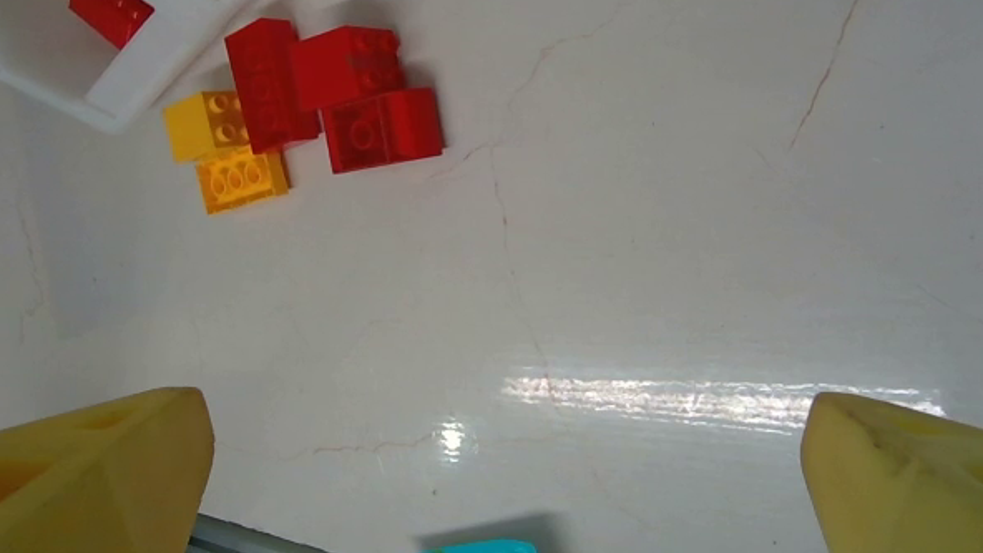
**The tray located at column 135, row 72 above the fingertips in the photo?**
yes

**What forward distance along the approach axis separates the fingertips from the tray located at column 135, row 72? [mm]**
281

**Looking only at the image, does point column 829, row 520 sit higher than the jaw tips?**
no

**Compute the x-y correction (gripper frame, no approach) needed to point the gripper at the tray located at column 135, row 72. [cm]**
left 20.7, down 3.3

